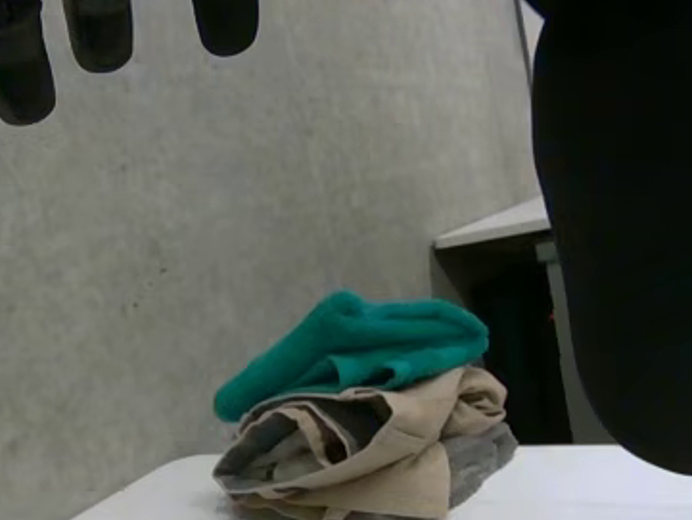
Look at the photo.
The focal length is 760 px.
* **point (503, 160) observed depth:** 238 cm
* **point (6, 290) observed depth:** 78 cm
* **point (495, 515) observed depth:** 60 cm
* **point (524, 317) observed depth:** 195 cm
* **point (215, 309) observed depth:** 108 cm
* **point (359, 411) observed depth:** 59 cm
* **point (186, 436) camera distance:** 99 cm
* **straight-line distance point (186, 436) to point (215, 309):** 19 cm
